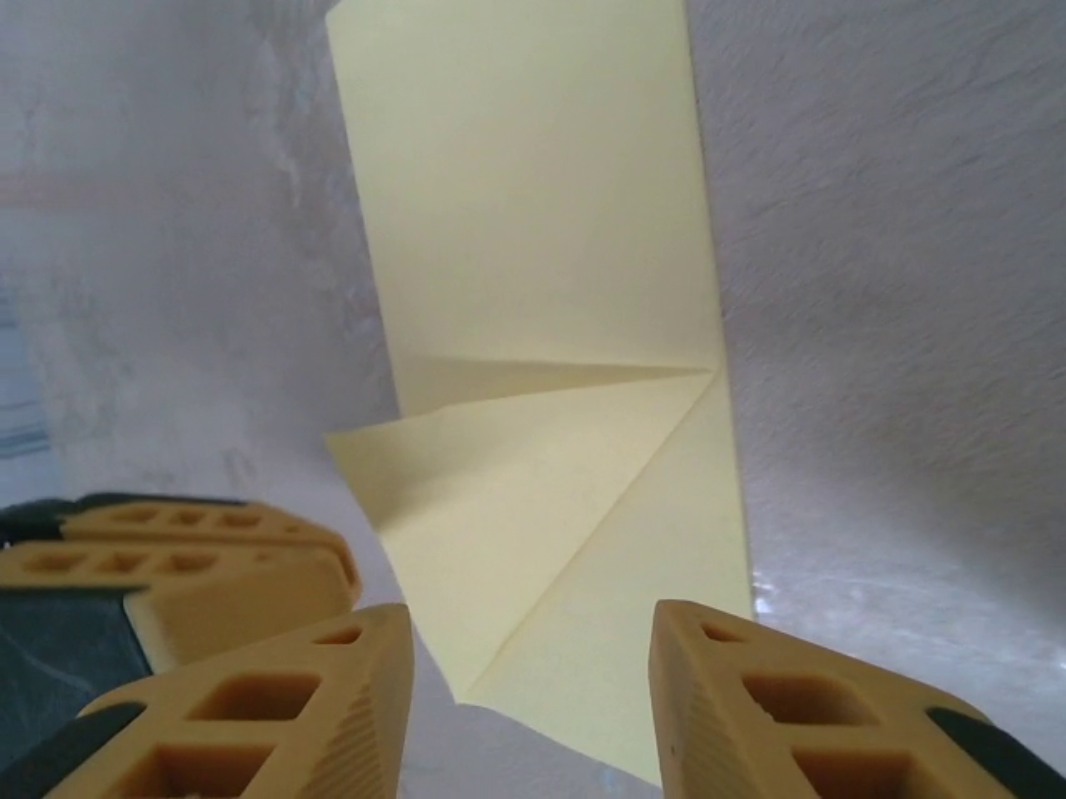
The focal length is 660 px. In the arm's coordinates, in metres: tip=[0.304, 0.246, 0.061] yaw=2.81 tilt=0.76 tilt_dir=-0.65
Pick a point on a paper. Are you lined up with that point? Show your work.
Paper: at (550, 491)
Where the gripper would land, going straight down: (705, 520)
Error right in the image: about -0.041 m
Error up in the image: about -0.005 m (as if seen from straight overhead; perspective puts the point's pixel above the landing spot)
Image right, in the arm's axes = (cos(yaw), sin(yaw)) = (cos(2.81), sin(2.81)) = (-0.946, 0.326)
Image up, in the arm's axes = (-sin(yaw), cos(yaw)) = (-0.326, -0.946)
Move = error right * image right + error up * image up = -0.041 * (-0.946, 0.326) + (-0.005) * (-0.326, -0.946) = (0.040, -0.009) m
Target = tip + move = (0.304, 0.246) + (0.040, -0.009) = (0.344, 0.237) m
Distance to move = sqrt(0.040^2 + (-0.009)^2) = 0.041 m
Lined up (within 0.02 m)? 0.041 >= 0.02, so no
